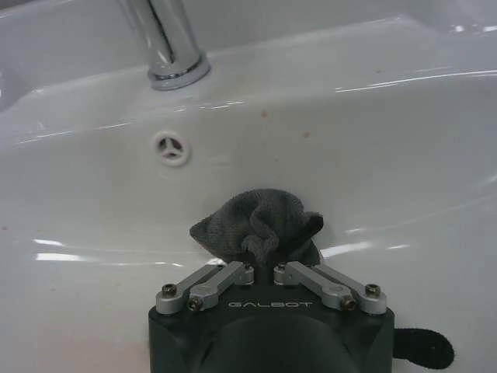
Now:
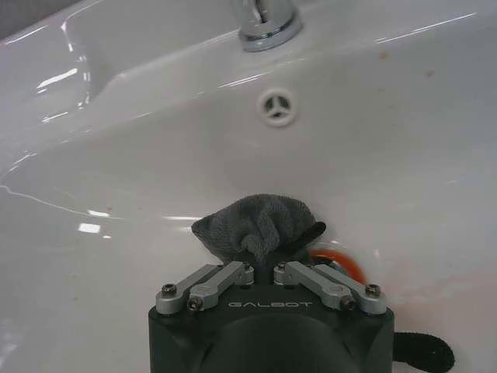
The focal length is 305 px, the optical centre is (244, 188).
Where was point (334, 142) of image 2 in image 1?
[225, 188]
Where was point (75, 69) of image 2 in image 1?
out of view
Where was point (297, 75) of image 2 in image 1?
[188, 121]
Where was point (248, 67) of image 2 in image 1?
[150, 105]
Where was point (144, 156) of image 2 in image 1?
[42, 180]
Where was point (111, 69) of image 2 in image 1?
[28, 83]
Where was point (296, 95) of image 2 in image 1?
[187, 139]
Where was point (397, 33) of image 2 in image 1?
[280, 94]
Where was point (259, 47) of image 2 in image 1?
[165, 86]
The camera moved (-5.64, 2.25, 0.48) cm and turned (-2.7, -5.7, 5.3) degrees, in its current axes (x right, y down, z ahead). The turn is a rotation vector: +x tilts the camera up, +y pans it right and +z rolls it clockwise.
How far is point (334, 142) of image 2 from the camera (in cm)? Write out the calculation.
In image 1: (225, 188)
Lens distortion: small
Without the rotation = (225, 188) rotated by (2.7, 5.7, -5.3) degrees = (255, 174)
Parallax in x = 255 − 334 = -79 px
Pixels from centre = 255 − 244 = 11 px
Depth = (focal length × move right − pixels from centre × move ahead) / parallax = (305 × (-5.64) − 11 × 0.48) / (-79) = (-1720.2 − 5.28) / (-79) = -1725.48 / (-79) = 21.8 cm
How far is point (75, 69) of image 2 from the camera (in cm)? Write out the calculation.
In image 1: out of view, so can't triangulate
Depth ≈ 30.8 cm
